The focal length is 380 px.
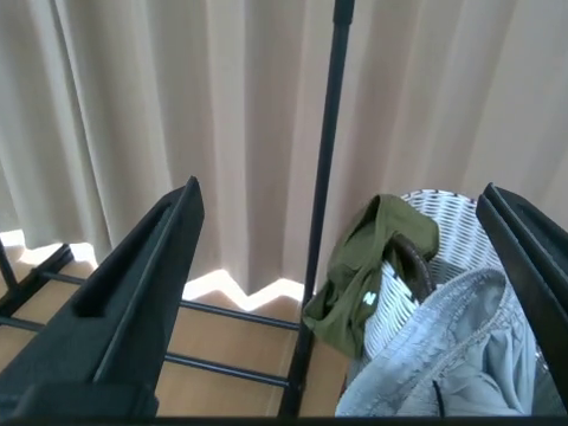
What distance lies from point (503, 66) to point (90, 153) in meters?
0.906

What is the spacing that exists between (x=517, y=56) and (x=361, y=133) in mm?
322

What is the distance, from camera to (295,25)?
0.707 metres

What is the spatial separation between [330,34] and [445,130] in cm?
30.2

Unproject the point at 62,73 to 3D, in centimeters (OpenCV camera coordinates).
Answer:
(-45.6, -28.7, 81.5)

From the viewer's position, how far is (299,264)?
1032 mm

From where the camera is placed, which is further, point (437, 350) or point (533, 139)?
point (533, 139)

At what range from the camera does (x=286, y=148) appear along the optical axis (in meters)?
0.854

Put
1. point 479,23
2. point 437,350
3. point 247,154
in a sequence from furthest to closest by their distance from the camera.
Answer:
point 247,154 → point 479,23 → point 437,350

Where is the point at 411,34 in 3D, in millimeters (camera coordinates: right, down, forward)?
(231, -324, 673)

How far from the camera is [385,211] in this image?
491 millimetres

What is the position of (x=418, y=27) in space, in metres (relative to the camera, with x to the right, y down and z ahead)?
(0.241, -0.333, 0.663)

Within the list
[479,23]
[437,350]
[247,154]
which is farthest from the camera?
[247,154]

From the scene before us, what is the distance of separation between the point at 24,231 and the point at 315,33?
915mm

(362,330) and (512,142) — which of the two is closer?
(362,330)

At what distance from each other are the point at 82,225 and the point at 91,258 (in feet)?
0.322

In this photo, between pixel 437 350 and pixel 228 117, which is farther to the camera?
pixel 228 117

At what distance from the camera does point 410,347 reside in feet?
1.367

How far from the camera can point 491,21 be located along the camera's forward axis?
25.34 inches

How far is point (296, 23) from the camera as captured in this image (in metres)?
0.704

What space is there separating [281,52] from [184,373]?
683 millimetres

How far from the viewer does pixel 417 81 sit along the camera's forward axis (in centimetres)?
71.7

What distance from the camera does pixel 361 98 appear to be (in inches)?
29.71
